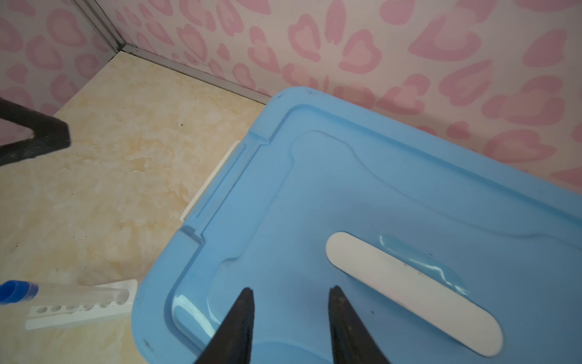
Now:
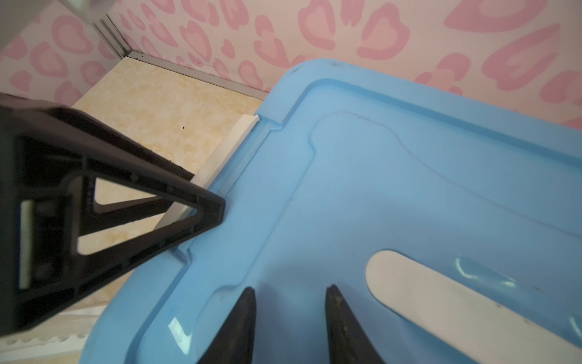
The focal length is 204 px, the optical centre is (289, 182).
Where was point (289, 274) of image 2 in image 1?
[276, 248]
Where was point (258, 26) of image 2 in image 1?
[252, 35]
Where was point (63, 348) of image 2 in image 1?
[88, 316]
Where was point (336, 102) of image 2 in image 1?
[314, 123]
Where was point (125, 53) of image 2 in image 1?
[120, 46]
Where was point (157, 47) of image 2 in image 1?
[152, 43]
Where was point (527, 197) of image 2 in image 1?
[436, 197]
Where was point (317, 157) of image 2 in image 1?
[298, 166]
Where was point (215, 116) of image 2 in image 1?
[211, 115]
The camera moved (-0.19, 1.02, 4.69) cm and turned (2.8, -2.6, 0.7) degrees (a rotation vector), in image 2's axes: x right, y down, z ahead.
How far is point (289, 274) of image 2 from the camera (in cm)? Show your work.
Same point in image 1: (276, 248)
Lens distortion: small, but non-square pixels can throw off triangulation
Depth by eye ~ 10.4 cm
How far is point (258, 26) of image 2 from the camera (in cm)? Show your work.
Same point in image 1: (252, 35)
Lens distortion: small, but non-square pixels can throw off triangulation
Depth by eye ~ 32.7 cm
